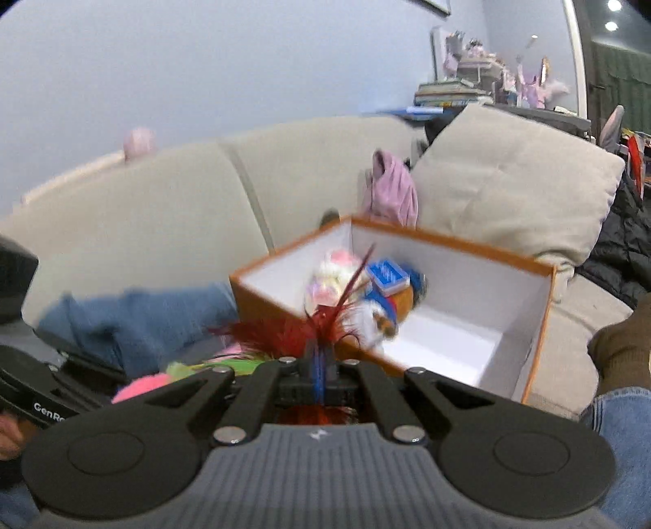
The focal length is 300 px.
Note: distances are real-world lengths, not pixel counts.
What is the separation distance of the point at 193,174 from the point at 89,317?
29.5cm

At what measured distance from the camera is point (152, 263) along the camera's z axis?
15.81 inches

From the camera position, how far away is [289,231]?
545mm

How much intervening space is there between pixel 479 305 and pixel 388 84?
0.969 m

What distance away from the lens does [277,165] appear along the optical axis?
1.784ft

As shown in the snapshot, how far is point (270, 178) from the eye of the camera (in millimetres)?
531

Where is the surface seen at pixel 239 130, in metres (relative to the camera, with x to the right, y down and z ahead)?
(-0.203, -0.372, 0.687)

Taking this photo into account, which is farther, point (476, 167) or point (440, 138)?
point (440, 138)

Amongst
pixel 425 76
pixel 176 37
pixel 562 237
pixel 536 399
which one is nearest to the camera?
pixel 536 399

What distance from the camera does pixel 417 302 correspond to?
1.311ft

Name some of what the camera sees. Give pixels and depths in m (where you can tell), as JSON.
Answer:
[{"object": "sofa", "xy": [162, 212], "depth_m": 0.422}, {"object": "blue case", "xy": [388, 276], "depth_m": 0.373}, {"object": "pale fluffy toy", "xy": [333, 273], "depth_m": 0.386}, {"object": "red feathers", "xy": [300, 330]}, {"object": "box", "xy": [541, 318]}]

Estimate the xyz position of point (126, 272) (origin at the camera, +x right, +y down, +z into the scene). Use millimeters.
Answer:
(-280, -9, 378)

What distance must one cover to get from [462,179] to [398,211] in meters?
0.143

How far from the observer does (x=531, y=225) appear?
415 millimetres

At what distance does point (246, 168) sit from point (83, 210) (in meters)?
0.292

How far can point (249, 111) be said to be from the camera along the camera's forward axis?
685 millimetres

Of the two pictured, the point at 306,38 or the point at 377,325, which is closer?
the point at 377,325

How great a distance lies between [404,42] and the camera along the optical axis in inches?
36.76
